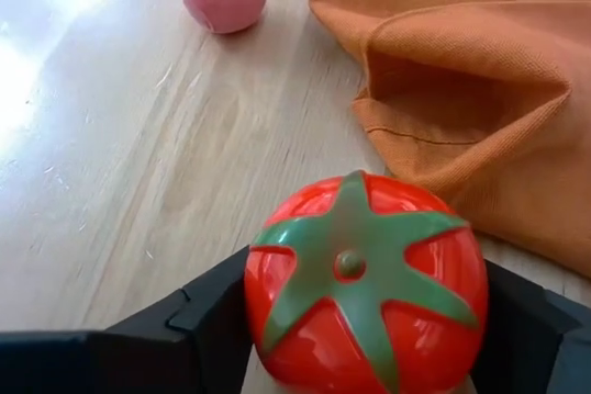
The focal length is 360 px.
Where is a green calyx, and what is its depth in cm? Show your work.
Location: (356, 239)
Edges: (252, 244), (473, 312)
Size in the image = sqrt((473 - 252)**2 + (312 - 244)**2) = 231 px
True size ~ 4.8 cm
Depth = focal length * true size / size in the image = 360 * 4.8 / 231 = 7.5 cm
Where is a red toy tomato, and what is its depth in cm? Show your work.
Location: (365, 274)
Edges: (245, 283), (486, 283)
Size in the image = 486 - 245 = 241 px
True size ~ 5.1 cm
Depth = focal length * true size / size in the image = 360 * 5.1 / 241 = 7.6 cm
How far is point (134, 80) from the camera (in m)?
0.134
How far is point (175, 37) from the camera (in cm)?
14.3
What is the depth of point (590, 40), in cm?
12.8
